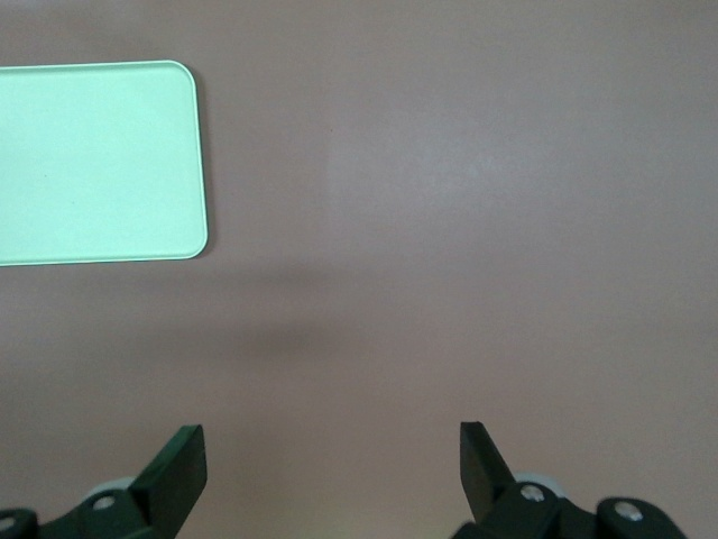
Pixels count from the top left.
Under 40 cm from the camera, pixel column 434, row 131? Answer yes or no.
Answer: no
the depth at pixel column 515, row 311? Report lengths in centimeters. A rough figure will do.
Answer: Its depth is about 62 cm.
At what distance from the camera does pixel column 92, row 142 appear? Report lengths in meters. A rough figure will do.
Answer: 0.59 m.
